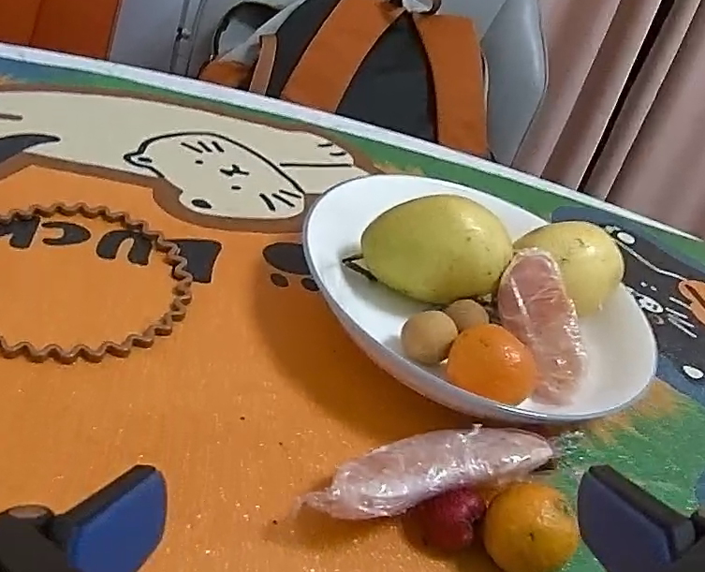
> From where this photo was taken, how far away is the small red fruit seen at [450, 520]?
25.8 centimeters
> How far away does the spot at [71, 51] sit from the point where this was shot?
96.9 centimeters
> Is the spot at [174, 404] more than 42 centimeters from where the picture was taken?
No
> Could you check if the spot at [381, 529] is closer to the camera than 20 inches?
Yes
